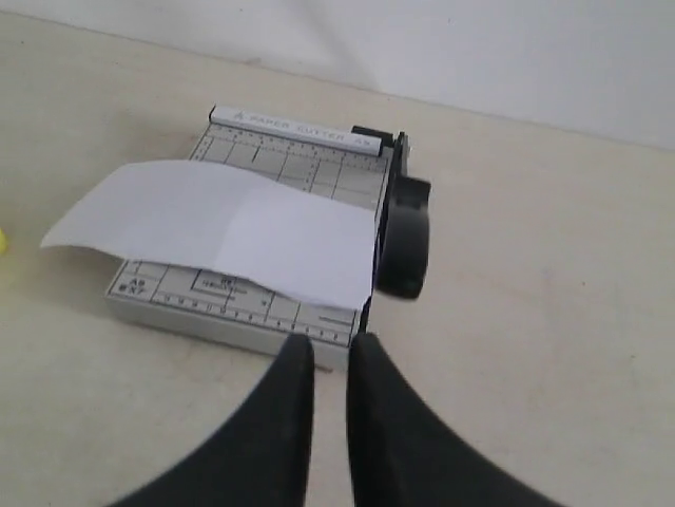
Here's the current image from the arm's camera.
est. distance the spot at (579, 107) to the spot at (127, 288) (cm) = 49.0
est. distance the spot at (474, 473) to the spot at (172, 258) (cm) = 34.5
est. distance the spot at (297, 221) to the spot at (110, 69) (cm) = 33.8
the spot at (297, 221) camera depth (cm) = 42.0
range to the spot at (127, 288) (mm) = 369
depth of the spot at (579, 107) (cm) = 57.0
